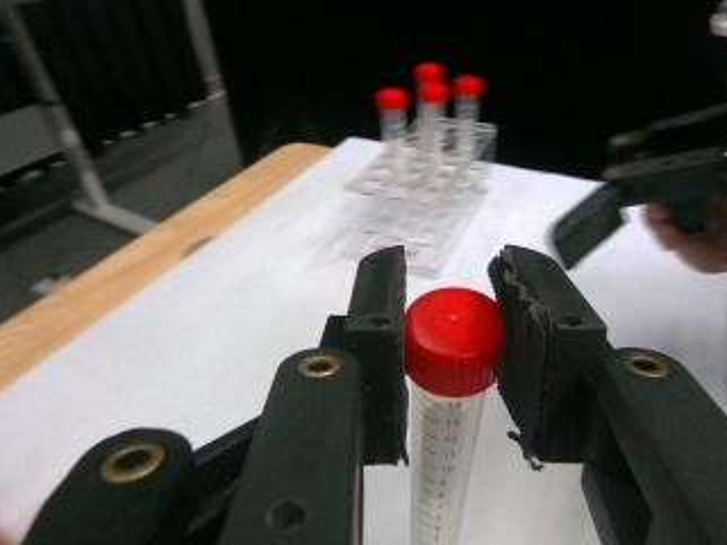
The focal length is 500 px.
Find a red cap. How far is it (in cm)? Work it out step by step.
Position in the image: (455, 323)
Edge pixels: (454, 289), (454, 396)
Size in pixels = 396 - 289 = 107 px
True size ≈ 2.0 cm
Depth = focal length * true size / size in pixels = 500 * 2.0 / 107 = 9.3 cm
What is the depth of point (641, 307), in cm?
37.6
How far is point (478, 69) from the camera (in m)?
1.05
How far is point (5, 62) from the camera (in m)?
1.66
